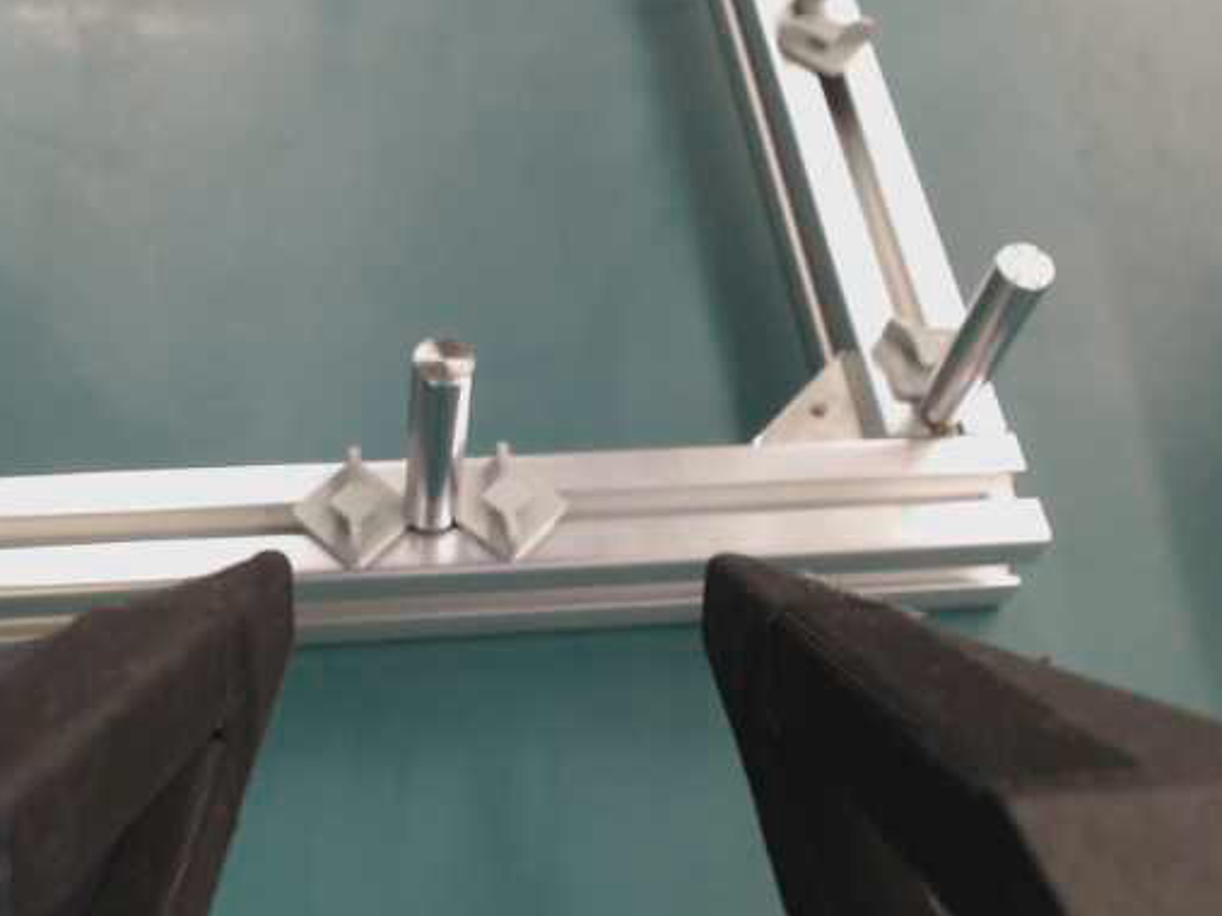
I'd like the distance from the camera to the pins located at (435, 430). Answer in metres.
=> 0.300 metres
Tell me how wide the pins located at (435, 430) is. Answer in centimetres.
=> 1.1 centimetres
